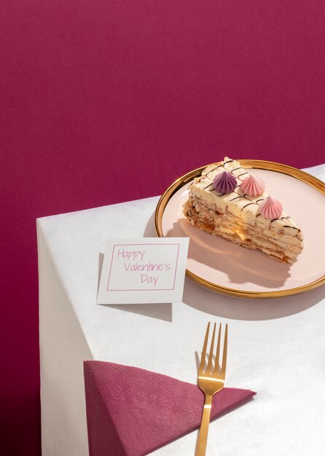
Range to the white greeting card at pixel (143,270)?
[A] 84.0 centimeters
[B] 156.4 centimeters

A

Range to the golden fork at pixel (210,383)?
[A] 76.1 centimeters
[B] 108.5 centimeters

A

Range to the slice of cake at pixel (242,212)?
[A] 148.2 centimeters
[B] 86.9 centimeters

B

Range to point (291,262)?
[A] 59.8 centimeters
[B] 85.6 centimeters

B

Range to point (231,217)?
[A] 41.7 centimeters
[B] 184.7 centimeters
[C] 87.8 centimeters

C

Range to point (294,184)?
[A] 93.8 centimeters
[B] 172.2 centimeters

A

